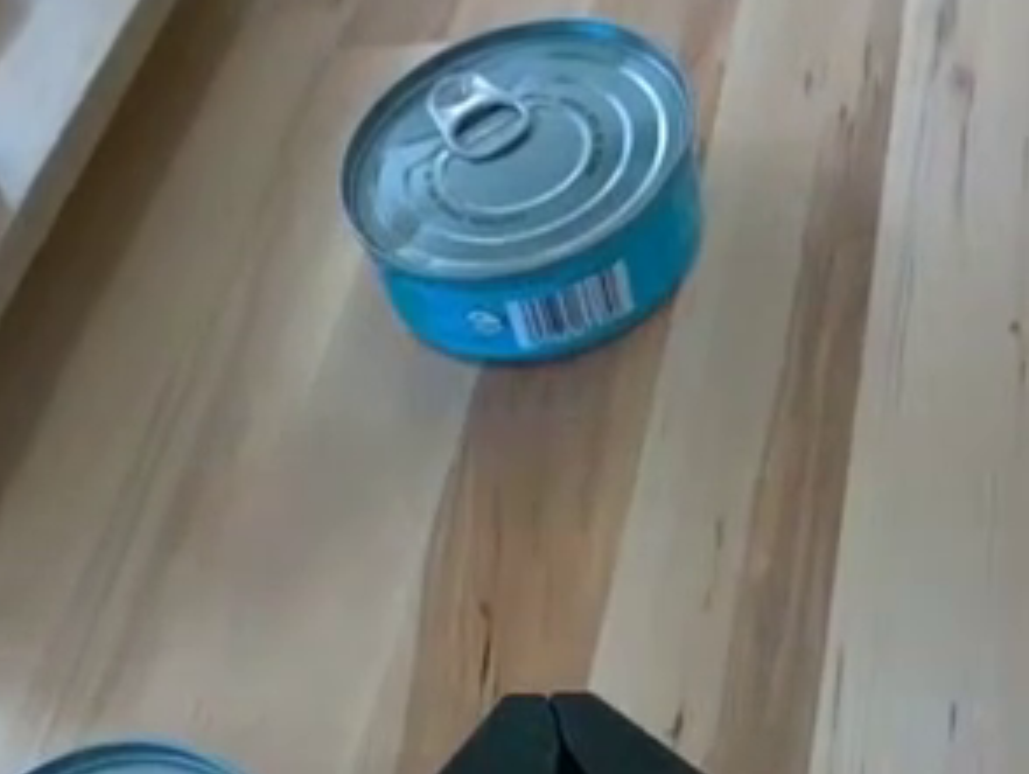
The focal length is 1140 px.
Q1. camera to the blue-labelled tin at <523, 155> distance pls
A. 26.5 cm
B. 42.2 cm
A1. A

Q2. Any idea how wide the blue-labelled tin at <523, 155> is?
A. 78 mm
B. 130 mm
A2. A

